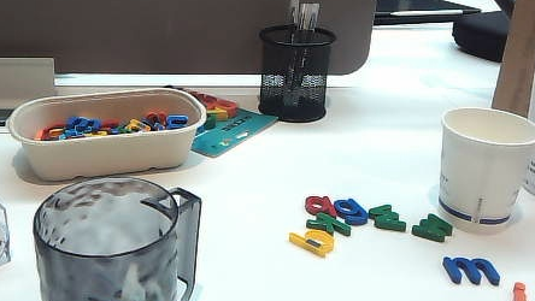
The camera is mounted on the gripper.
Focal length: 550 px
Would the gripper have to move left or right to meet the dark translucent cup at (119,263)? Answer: Left
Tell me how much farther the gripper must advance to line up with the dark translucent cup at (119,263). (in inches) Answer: 4.5 inches
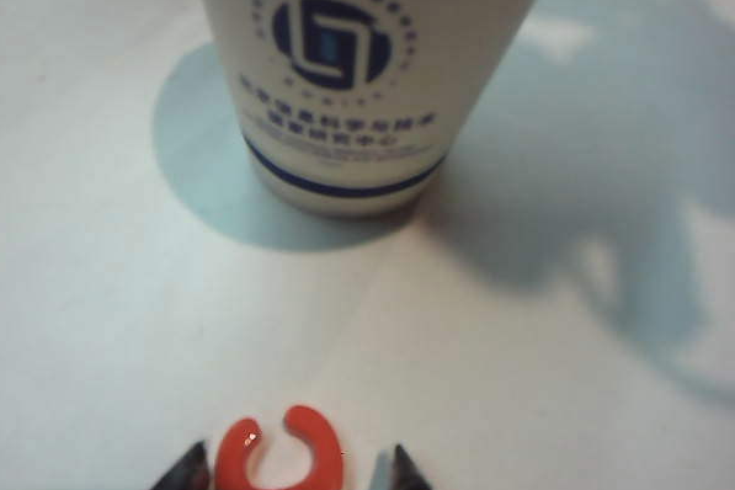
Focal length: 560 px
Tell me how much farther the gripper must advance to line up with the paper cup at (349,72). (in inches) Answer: 0.9 inches
